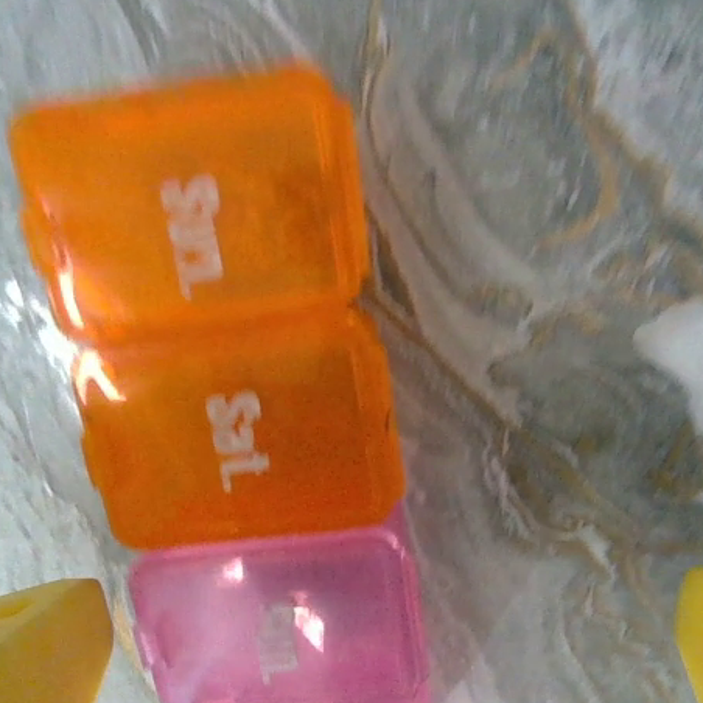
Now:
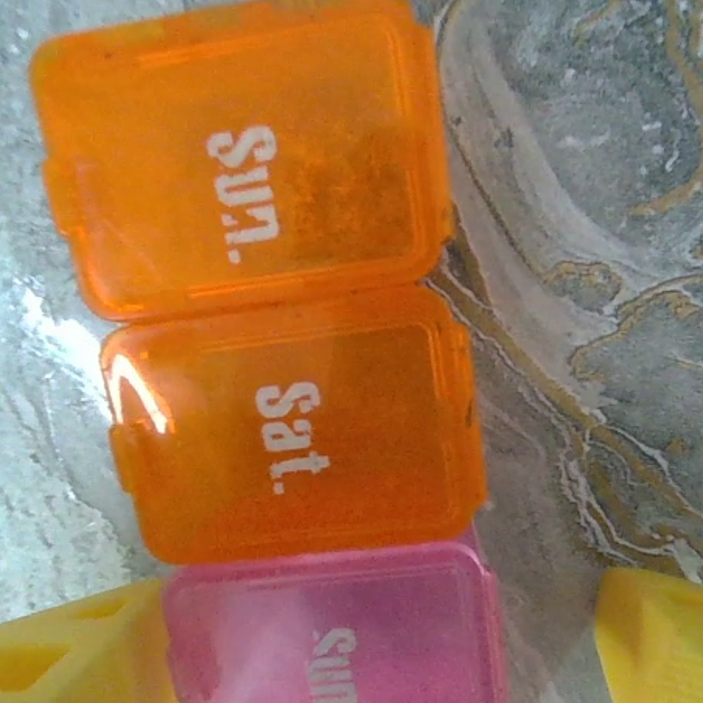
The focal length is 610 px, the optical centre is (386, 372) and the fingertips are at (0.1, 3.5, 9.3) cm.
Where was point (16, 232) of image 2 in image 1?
out of view
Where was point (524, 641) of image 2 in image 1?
[455, 617]
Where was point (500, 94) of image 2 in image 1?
[424, 140]
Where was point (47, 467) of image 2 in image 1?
[26, 466]
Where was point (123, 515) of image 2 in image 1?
[95, 508]
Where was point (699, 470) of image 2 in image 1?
[604, 466]
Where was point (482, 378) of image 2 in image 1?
[414, 386]
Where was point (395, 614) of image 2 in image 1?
[330, 590]
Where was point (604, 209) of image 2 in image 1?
[516, 238]
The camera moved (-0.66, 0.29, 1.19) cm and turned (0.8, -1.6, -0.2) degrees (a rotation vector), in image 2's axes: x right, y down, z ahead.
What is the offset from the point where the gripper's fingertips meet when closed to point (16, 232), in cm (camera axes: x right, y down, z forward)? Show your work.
Same point in image 1: out of view, so can't triangulate
Estimated depth ≈ 8.6 cm
Right of the camera = (x - centre x) × depth / focal length = (16 - 386) × 8.6 / 610 = -5.2 cm
Down from the camera = (y - centre y) × depth / focal length = (232 - 372) × 8.6 / 610 = -2.0 cm
From the fingertips = (right, down, depth) - fingertips = (-5.2, -2.0, 8.6) - (0.1, 3.5, 9.3) = (-5.3, -5.5, -0.7) cm
Between the fingers? no
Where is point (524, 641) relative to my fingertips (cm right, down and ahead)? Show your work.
Same point in image 1: (455, 617)
Lens distortion: small
Corrected for the turn = (455, 617) rotated by (-0.8, 1.6, 0.2) degrees = (472, 628)
Shift in x = 472 - 524 = -52 px
Pixels from centre = 472 - 386 = 86 px
Depth = (focal length × move right - pixels from centre × move ahead) / shift = (610 × (-0.66) - 86 × 1.19) / (-52) = (-402.6 - 102.34) / (-52) = -504.94 / (-52) = 9.7 cm
Right of the camera = (x - centre x) × depth / focal length = (524 - 386) × 9.7 / 610 = 2.2 cm
Down from the camera = (y - centre y) × depth / focal length = (641 - 372) × 9.7 / 610 = 4.3 cm
From the fingertips = (right, down, depth) - fingertips = (2.2, 4.3, 9.7) - (0.1, 3.5, 9.3) = (2.1, 0.8, 0.4) cm
Between the fingers? maybe
